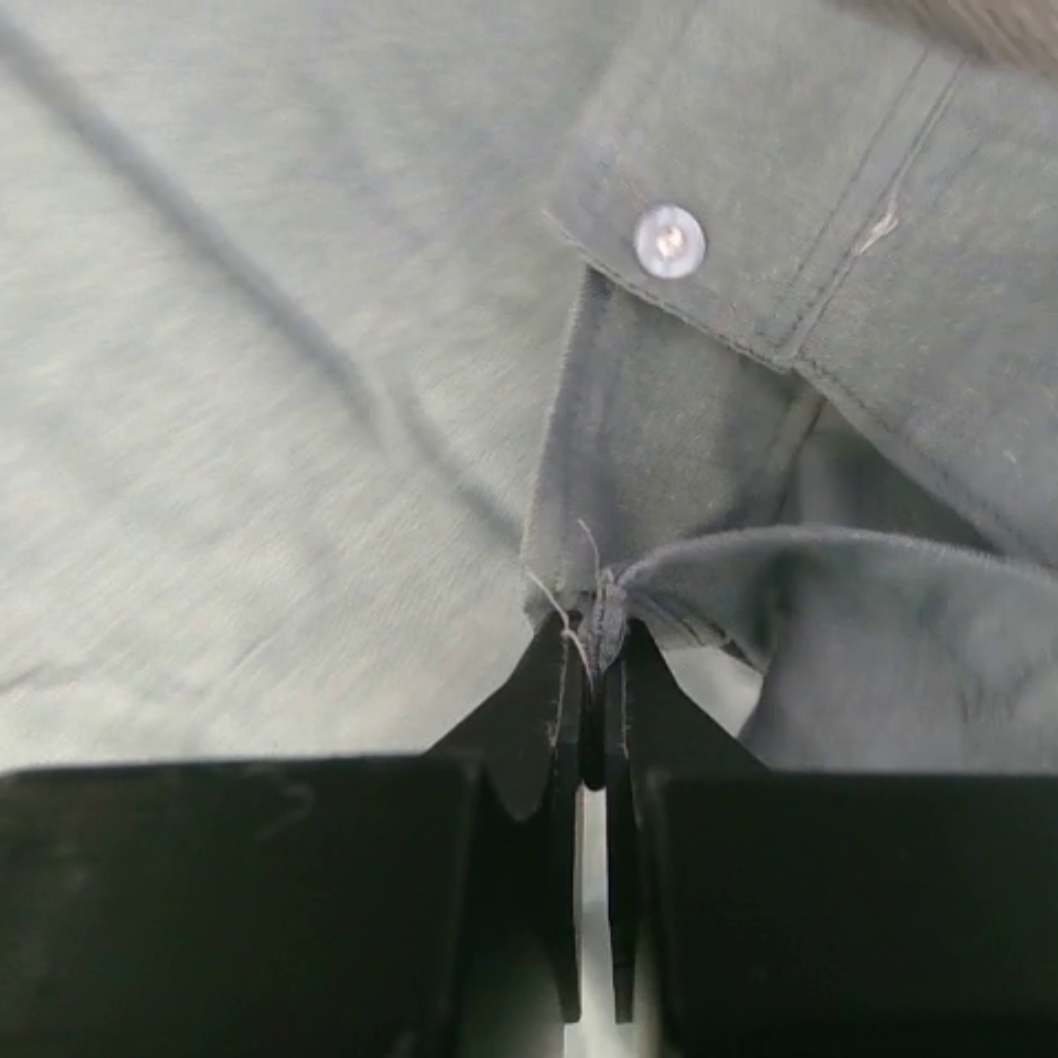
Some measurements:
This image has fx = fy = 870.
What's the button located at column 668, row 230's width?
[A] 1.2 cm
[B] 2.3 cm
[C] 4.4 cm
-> A
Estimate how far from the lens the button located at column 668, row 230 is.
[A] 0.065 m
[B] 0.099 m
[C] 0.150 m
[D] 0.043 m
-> C
